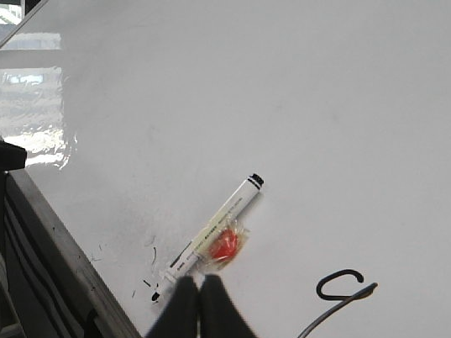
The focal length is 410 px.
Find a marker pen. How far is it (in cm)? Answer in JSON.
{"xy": [196, 248], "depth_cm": 35.5}
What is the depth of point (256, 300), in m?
0.316
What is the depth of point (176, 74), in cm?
50.8
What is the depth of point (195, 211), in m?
0.389
